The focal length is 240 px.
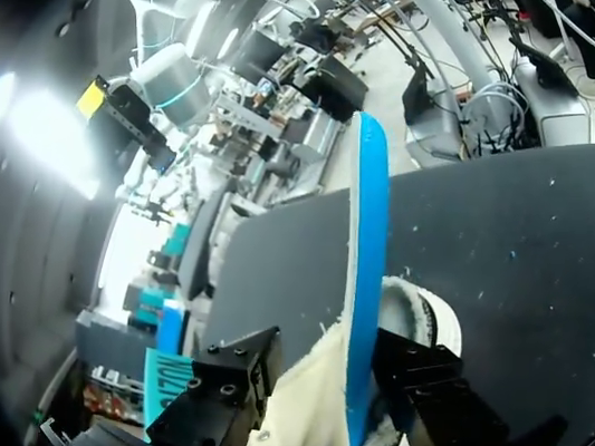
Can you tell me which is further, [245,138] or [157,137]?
[245,138]

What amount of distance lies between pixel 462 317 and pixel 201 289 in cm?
121.9

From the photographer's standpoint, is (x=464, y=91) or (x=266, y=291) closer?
(x=266, y=291)

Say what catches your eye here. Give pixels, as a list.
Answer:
- blue insole (365,274)
- shoe (308,442)

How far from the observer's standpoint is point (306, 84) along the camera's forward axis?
1.819 meters

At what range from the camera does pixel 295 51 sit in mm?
3723

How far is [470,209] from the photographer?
5.78 inches

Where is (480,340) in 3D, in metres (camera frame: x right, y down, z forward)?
(0.114, 0.072, 0.101)

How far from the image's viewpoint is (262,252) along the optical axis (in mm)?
434

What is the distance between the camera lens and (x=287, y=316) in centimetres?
28.6

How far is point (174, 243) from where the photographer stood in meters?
2.499

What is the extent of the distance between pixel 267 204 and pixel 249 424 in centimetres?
261.3

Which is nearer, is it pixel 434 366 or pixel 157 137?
pixel 434 366

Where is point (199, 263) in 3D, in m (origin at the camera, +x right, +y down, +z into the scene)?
(-0.511, 0.197, 1.134)

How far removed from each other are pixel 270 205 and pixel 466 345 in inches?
96.42

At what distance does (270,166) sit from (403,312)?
2.341m

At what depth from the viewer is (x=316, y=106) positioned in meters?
2.007

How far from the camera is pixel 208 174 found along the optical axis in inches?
141.78
